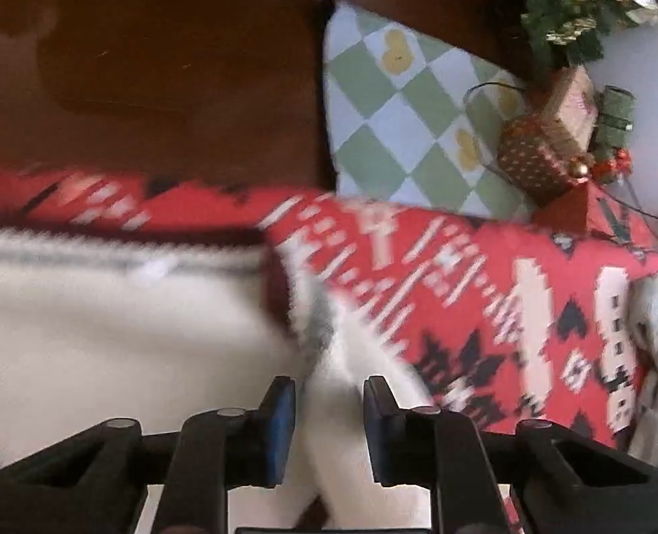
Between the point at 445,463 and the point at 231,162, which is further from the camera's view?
the point at 231,162

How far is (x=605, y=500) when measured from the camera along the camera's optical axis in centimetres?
6.2

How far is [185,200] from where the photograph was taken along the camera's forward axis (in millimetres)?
171

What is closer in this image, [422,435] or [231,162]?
[422,435]

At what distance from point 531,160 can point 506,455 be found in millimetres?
1049

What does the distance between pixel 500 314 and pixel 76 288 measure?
0.646ft

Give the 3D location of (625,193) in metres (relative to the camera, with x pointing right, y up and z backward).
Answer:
(0.710, 0.178, -1.054)

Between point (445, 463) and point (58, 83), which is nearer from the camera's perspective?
point (445, 463)

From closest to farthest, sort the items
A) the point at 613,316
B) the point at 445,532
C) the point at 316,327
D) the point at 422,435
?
the point at 445,532
the point at 422,435
the point at 316,327
the point at 613,316

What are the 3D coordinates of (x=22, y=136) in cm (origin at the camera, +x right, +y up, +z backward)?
(-43.5, 18.7, -60.5)

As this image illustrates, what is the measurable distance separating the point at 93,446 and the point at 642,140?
51.09 inches

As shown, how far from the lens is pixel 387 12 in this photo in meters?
0.997

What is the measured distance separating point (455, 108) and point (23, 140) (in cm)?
84.3

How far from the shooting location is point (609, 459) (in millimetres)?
75

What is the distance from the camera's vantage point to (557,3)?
1.006m

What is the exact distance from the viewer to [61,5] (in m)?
0.652

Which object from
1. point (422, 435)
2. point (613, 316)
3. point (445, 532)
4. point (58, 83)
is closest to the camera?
point (445, 532)

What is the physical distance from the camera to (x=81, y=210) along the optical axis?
0.484 feet

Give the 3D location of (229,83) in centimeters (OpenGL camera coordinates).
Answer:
(-16.5, 30.5, -79.1)

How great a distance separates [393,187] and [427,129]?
0.569 feet

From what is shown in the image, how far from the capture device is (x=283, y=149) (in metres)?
0.820

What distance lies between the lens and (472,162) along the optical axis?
1030 mm

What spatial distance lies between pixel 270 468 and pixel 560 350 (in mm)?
233
